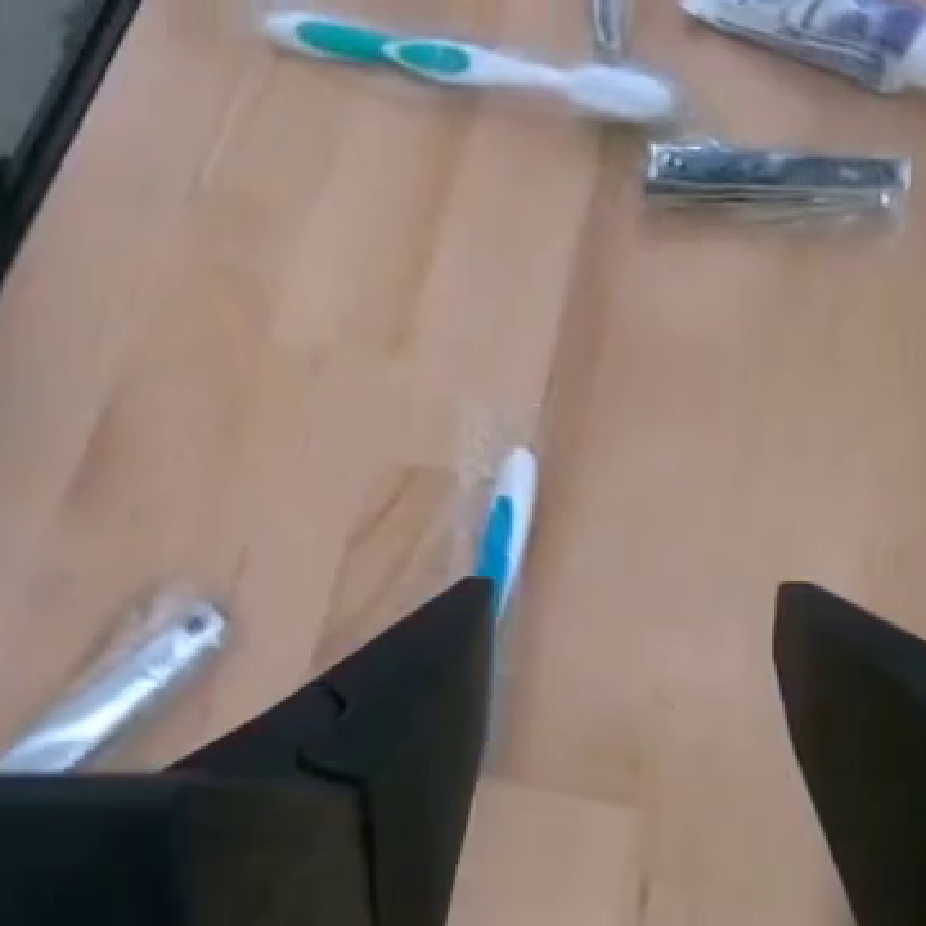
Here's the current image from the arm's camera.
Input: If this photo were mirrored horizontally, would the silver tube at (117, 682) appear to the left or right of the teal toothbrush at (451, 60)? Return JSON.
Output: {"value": "right"}
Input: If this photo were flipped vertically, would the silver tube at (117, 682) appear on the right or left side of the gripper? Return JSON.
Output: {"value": "left"}
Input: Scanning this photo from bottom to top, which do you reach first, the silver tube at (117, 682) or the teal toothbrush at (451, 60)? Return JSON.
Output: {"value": "the silver tube"}
